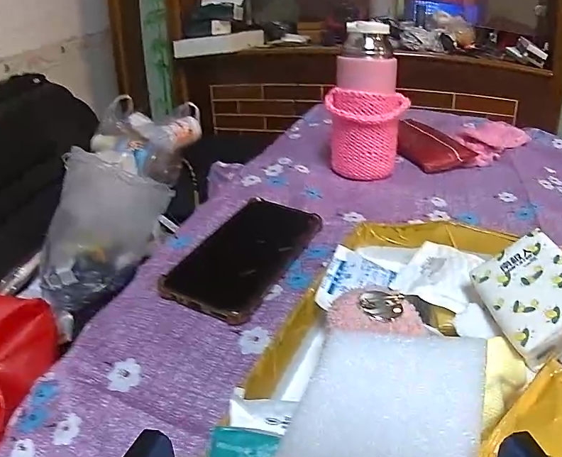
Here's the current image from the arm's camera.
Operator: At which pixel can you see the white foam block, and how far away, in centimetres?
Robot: (385, 426), 13.5 centimetres
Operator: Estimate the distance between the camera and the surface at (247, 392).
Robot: About 19.8 centimetres.
